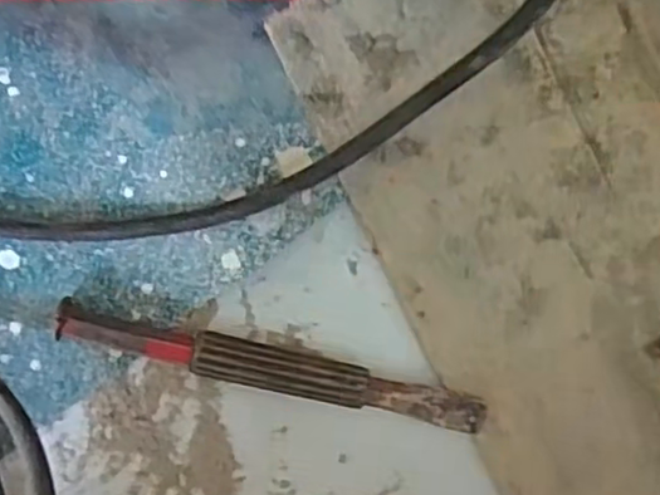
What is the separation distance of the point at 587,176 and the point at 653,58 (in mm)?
65

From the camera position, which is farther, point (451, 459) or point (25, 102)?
point (451, 459)

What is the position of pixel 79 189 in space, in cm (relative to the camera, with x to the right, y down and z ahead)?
(-11.6, -2.7, 37.6)

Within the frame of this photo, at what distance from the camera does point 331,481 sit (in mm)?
409

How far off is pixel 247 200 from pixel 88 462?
153 millimetres

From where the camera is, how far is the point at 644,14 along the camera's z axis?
389mm

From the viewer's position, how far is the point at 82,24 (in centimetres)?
36.9

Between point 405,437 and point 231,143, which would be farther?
point 405,437

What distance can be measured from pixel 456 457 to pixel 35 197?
243mm

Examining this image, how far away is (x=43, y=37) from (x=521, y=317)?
0.859ft

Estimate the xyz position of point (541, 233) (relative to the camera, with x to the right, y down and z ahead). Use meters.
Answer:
(0.104, -0.007, 0.397)

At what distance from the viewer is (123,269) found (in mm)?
386

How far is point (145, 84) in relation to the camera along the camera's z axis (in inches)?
14.37

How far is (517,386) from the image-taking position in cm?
40.7

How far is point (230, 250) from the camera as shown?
38.0cm

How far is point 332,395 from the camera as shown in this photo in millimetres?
385

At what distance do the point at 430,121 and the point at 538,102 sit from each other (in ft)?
0.177

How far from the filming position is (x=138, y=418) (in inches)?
15.55

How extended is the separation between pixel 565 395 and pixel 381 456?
0.321 feet

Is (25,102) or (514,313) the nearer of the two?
(25,102)

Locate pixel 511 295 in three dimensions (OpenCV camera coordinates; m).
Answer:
(0.090, 0.024, 0.401)
